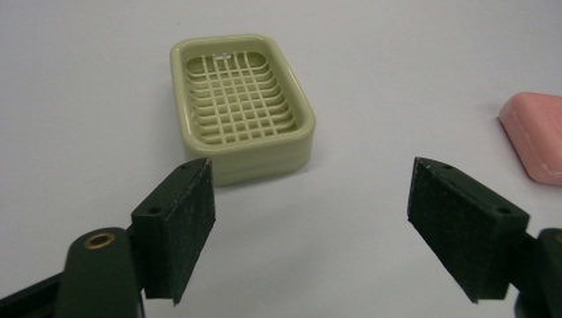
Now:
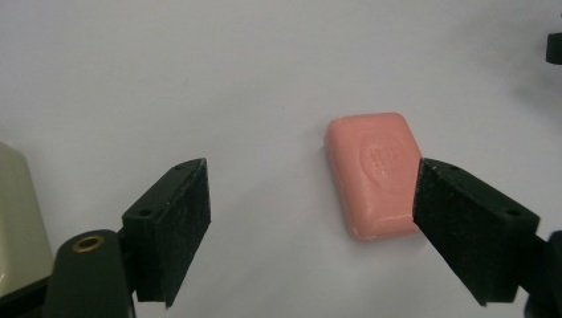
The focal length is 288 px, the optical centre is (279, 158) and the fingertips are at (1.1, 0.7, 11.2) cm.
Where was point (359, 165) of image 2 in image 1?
[546, 123]
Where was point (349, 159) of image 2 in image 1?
[536, 118]
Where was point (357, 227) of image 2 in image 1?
[547, 163]
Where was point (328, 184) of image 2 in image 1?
[503, 142]
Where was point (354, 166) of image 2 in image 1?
[540, 124]
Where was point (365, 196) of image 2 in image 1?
[553, 143]
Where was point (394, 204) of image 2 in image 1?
out of view
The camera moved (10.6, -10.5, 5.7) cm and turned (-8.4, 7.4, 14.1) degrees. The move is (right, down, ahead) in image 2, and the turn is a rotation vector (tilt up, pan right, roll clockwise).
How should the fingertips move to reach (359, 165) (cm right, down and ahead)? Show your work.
Same point in image 1: (546, 123)
Lens distortion: small
With the camera's turn undone = (546, 123) rotated by (8.4, -7.4, -14.1) degrees = (474, 28)
Parallax in y = 28 - 165 = -137 px
Pixels from centre = 28 - 158 = -130 px
Depth = (focal length · move down - pixels from centre · move ahead) / parallax = (288 · (-10.5) - (-130) · 5.7) / (-137) = (-3024 - (-741)) / (-137) = -2283 / (-137) = 16.7 cm
Right of the camera = (x - centre x) · depth / focal length = (359 - 279) · 16.7 / 288 = 4.6 cm
Down from the camera = (y - centre y) · depth / focal length = (165 - 158) · 16.7 / 288 = 0.4 cm
From the fingertips = (right, down, depth) - fingertips = (4.6, 0.4, 16.7) - (1.1, 0.7, 11.2) = (3.5, -0.3, 5.5) cm
Between the fingers? no
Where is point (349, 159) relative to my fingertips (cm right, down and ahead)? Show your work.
Same point in image 1: (536, 118)
Lens distortion: small
With the camera's turn undone = (536, 118) rotated by (8.4, -7.4, -14.1) degrees = (465, 25)
Parallax in y = 25 - 159 = -134 px
Pixels from centre = 25 - 158 = -133 px
Depth = (focal length · move down - pixels from centre · move ahead) / parallax = (288 · (-10.5) - (-133) · 5.7) / (-134) = (-3024 - (-758.1)) / (-134) = -2265.9 / (-134) = 16.9 cm
Right of the camera = (x - centre x) · depth / focal length = (349 - 279) · 16.9 / 288 = 4.1 cm
Down from the camera = (y - centre y) · depth / focal length = (159 - 158) · 16.9 / 288 = 0.1 cm
From the fingertips = (right, down, depth) - fingertips = (4.1, 0.1, 16.9) - (1.1, 0.7, 11.2) = (3.0, -0.6, 5.7) cm
Between the fingers? no
